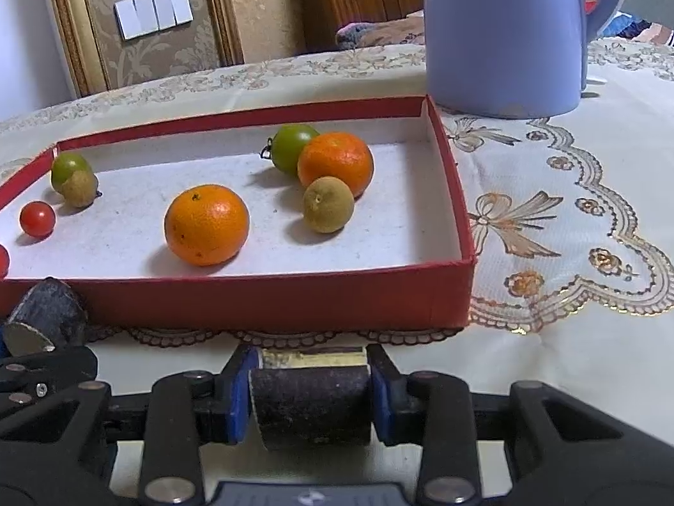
If this photo were rotated 90 degrees clockwise, would the orange at (x=207, y=220) be above or below the small brownish fruit at (x=328, y=203)?
a. below
b. above

b

Should the operator aim the camera further right or left to push the blue kettle out of the frame sooner?
a. left
b. right

a

Suppose two grippers wait at opposite side edges of the image. Which one, right or left, has the longer reach to the orange at (x=207, y=220)?
a. right
b. left

a

Moving sideways at a steady speed, the blue kettle would exit the picture quickest by heading which way, left or right?
a. right
b. left

a

